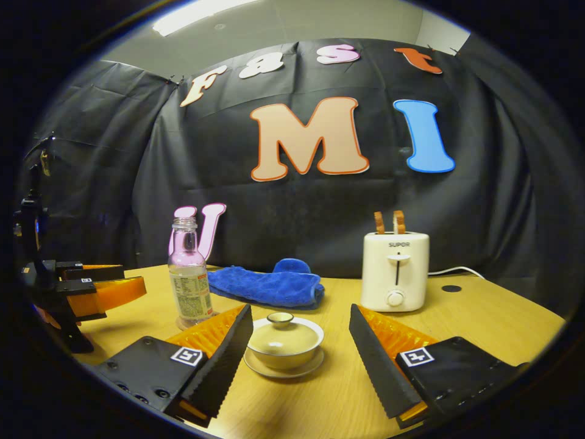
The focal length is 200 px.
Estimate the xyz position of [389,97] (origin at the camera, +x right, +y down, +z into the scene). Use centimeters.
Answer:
(31.3, -47.2, 47.9)

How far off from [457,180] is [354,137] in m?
0.36

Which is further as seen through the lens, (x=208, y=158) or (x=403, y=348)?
(x=208, y=158)

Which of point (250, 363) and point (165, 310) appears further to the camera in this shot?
point (165, 310)

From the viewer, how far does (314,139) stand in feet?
1.80

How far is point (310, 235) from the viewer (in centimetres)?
61.3

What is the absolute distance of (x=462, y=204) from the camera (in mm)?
428

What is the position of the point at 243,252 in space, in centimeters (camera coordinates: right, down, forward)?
(-18.4, 13.9, 70.4)

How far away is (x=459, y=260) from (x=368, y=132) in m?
0.54

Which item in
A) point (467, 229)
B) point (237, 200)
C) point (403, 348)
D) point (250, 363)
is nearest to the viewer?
point (403, 348)

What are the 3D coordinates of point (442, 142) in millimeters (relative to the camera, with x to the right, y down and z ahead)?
(465, -284, 440)

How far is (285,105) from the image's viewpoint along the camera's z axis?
56.7 cm

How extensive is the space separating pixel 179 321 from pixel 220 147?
0.68 meters

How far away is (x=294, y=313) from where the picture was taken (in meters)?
0.34

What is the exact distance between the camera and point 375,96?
49.2 centimetres

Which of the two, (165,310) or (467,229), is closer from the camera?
(165,310)

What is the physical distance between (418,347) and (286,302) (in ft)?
1.03

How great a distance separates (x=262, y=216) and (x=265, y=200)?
0.06 meters

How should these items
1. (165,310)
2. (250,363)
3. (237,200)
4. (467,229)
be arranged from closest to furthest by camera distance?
(250,363)
(165,310)
(467,229)
(237,200)

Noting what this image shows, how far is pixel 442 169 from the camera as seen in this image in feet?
1.48

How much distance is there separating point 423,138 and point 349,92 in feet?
0.99

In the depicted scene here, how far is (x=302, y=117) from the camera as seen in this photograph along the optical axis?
0.56 m

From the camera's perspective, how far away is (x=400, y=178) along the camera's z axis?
507 mm
